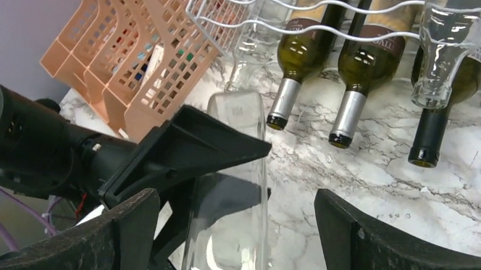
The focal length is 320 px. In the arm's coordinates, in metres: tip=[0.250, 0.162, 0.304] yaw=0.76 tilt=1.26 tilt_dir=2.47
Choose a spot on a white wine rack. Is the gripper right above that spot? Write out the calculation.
White wine rack: at (229, 2)
Spot straight below the gripper: (338, 242)
Error right in the picture ≈ -0.117 m
Error up in the picture ≈ 0.362 m
Picture right, in the arm's axes = (cos(yaw), sin(yaw)) = (cos(0.76), sin(0.76)) = (0.725, 0.689)
Picture up, in the arm's axes = (-sin(yaw), cos(yaw)) = (-0.689, 0.725)
Move = error right × picture right + error up × picture up = -0.117 × (0.725, 0.689) + 0.362 × (-0.689, 0.725) = (-0.334, 0.182) m
New position = tip + move = (0.250, 0.162) + (-0.334, 0.182) = (-0.084, 0.344) m
Distance to move = √((-0.334)² + 0.182²) = 0.380 m
Lined up (within 0.02 m)? 0.380 ≥ 0.02, so no
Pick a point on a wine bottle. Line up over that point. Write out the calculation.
Wine bottle: at (470, 78)
Spot straight below the gripper: (338, 242)
Error right in the picture ≈ 0.166 m
Error up in the picture ≈ 0.158 m
Picture right, in the arm's axes = (cos(yaw), sin(yaw)) = (cos(0.76), sin(0.76)) = (0.725, 0.689)
Picture up, in the arm's axes = (-sin(yaw), cos(yaw)) = (-0.689, 0.725)
Move = error right × picture right + error up × picture up = 0.166 × (0.725, 0.689) + 0.158 × (-0.689, 0.725) = (0.011, 0.229) m
New position = tip + move = (0.250, 0.162) + (0.011, 0.229) = (0.261, 0.391) m
Distance to move = √(0.011² + 0.229²) = 0.229 m
Lined up to begin with (within 0.02 m)? 0.229 ≥ 0.02, so no
